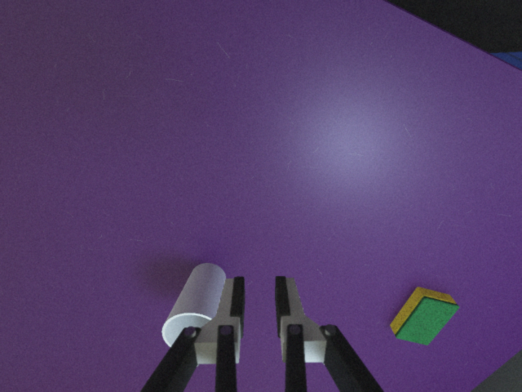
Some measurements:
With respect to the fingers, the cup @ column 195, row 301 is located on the left.
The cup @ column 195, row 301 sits 337 millimetres from the camera.
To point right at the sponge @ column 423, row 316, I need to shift 250 millimetres to the right and 233 millimetres down.
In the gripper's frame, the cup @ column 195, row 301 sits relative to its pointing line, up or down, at 147 millimetres down.
